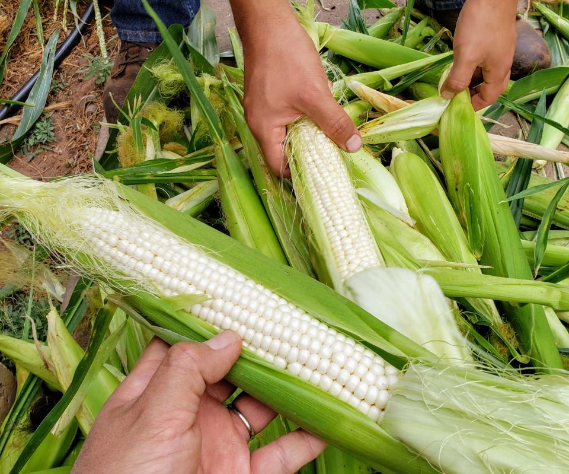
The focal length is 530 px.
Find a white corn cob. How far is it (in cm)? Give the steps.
Position in the image: (245, 309)
Edge pixels: (86, 217), (390, 395)
Size in pixels = √((390 − 86)² + (395 − 217)²) = 352 px
Actual size ≈ 19.2 cm
Depth = focal length × actual size / size in pixels = 530 × 19.2 / 352 = 28.9 cm
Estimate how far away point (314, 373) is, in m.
0.278
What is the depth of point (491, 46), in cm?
37.0
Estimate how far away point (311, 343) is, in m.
0.280
